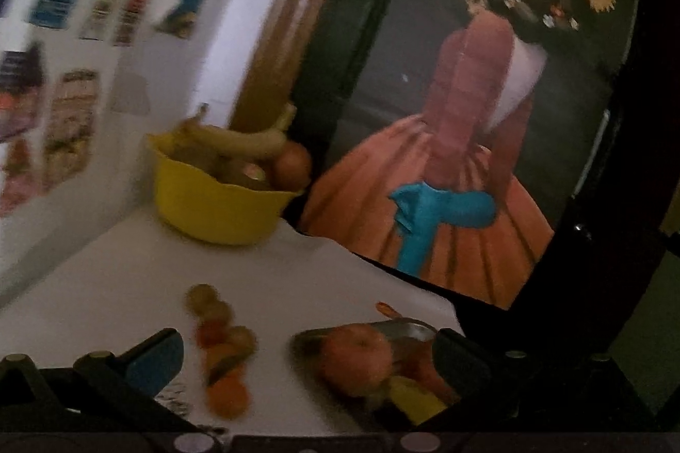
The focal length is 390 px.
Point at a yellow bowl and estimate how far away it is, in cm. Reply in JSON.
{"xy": [215, 212], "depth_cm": 43.5}
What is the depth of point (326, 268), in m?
0.555
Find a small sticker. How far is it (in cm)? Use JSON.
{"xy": [129, 19], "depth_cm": 29.1}
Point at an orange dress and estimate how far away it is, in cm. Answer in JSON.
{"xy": [445, 147], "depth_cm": 79.1}
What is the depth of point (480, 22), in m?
0.681
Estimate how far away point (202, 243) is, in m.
0.477
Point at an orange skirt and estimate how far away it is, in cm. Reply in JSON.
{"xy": [488, 264], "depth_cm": 88.1}
